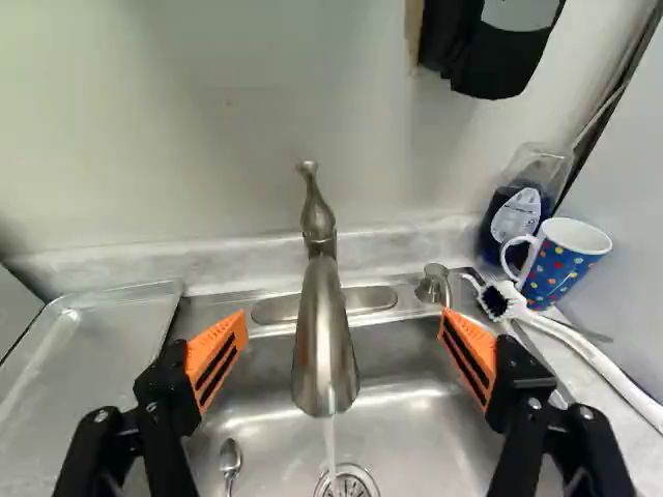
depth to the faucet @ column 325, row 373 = 17 centimetres
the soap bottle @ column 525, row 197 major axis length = 21 centimetres
